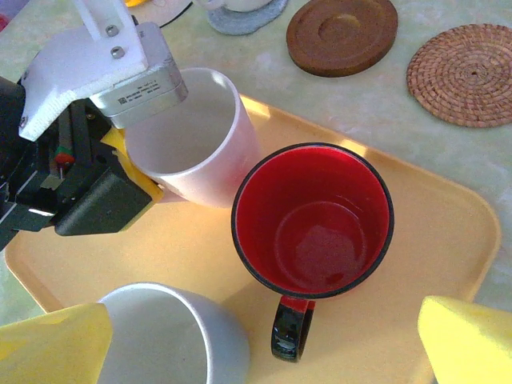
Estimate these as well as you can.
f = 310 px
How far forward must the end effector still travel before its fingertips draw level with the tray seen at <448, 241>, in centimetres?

About 11.8 centimetres.

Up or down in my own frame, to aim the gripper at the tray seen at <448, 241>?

Down.

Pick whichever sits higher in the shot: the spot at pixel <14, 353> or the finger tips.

The finger tips.

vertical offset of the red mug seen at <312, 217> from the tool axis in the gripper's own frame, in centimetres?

5.0 centimetres down.

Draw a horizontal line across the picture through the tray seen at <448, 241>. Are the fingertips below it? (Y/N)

Y.

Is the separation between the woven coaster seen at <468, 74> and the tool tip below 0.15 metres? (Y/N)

N.

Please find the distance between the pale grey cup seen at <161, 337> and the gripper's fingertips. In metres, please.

About 0.161 metres.

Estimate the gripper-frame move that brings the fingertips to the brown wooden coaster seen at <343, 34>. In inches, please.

3.3 inches right, then 3.4 inches up, then 11.2 inches forward.

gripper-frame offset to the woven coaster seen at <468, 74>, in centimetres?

17.8 centimetres right, then 5.4 centimetres up, then 21.4 centimetres forward.

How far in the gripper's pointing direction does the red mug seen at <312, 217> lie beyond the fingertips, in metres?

About 0.149 metres.

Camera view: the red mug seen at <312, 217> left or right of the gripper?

Right.

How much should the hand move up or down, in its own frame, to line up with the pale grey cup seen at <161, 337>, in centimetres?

11.4 centimetres down.

